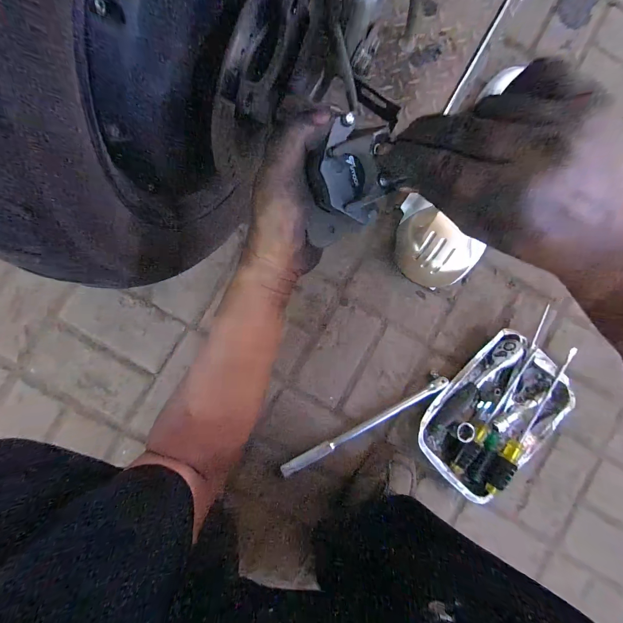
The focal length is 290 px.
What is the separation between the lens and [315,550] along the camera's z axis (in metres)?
0.490

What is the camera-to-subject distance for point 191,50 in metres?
0.211

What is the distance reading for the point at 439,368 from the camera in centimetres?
57.6

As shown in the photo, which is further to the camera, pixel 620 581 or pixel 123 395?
pixel 620 581

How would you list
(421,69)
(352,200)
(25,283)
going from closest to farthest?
(352,200), (25,283), (421,69)

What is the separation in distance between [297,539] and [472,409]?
0.410 m

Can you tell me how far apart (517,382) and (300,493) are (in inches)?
18.76

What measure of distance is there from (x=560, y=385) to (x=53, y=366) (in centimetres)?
95.7

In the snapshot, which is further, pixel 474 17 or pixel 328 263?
pixel 474 17

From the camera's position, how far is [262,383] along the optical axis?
289 millimetres

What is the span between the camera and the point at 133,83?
19.9 cm

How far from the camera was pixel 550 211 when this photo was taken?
15.4cm

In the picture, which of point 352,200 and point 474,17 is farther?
point 474,17

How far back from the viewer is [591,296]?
185mm

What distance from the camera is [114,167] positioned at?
216mm

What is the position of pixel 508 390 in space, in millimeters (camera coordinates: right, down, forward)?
(399, 159, 583)

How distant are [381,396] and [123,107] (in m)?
0.551

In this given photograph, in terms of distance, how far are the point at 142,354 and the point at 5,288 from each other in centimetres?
26.6

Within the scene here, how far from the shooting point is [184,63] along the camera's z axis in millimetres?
213

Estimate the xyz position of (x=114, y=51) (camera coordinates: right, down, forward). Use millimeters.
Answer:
(-123, -162, 180)

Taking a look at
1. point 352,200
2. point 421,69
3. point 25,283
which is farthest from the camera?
point 421,69

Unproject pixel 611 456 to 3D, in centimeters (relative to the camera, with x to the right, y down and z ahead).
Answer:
(62.2, 30.1, 59.8)

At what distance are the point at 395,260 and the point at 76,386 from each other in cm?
63.6
